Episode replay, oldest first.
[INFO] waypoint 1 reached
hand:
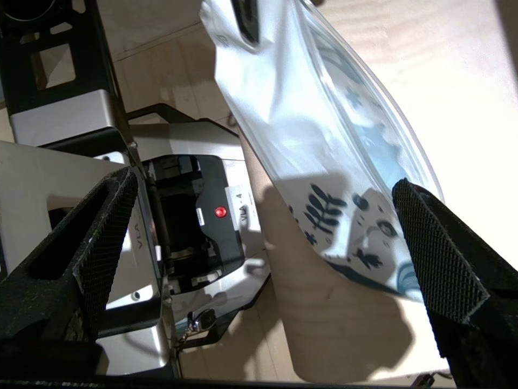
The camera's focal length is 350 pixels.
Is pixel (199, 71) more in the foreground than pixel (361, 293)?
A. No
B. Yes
A
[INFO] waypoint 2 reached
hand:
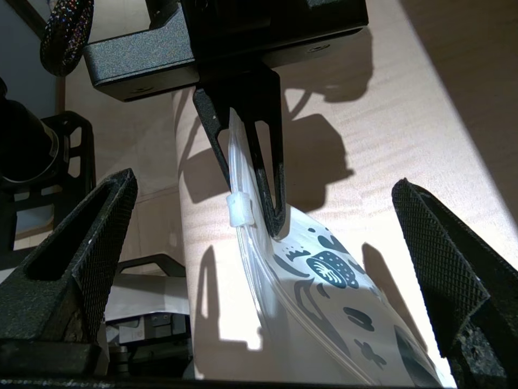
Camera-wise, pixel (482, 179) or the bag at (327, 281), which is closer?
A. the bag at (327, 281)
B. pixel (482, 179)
A
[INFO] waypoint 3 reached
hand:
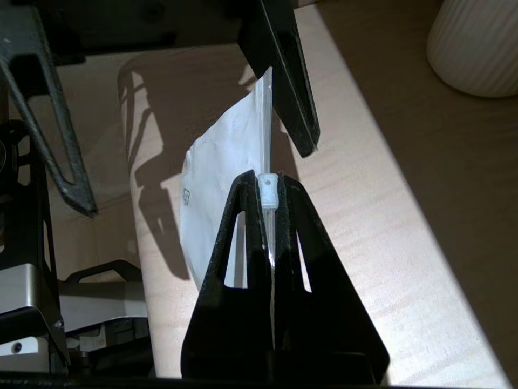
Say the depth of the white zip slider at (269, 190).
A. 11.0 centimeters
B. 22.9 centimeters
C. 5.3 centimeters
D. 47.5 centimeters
A
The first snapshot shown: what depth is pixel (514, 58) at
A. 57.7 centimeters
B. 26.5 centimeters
B
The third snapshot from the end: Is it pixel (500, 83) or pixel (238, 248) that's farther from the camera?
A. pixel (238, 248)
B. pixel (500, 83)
A
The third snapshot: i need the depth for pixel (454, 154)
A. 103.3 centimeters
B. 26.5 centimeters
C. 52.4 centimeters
B
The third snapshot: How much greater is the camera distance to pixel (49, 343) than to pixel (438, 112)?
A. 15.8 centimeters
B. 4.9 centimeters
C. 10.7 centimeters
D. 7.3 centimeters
C
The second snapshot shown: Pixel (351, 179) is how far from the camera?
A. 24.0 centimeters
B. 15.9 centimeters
A
